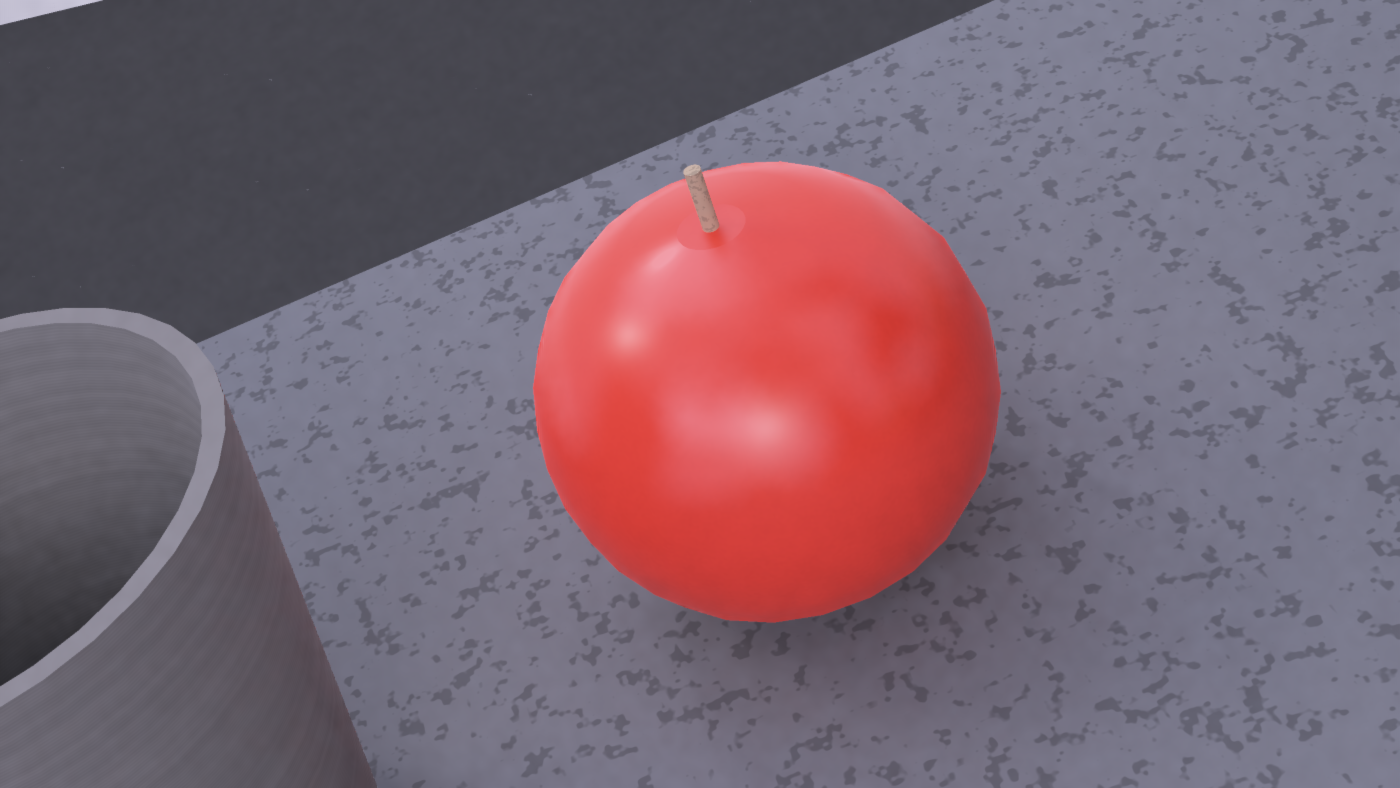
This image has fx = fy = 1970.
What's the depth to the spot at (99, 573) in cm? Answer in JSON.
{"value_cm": 28.7}
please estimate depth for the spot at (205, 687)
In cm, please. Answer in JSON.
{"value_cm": 23.2}
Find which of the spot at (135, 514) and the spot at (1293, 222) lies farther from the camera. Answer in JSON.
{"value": "spot at (1293, 222)"}
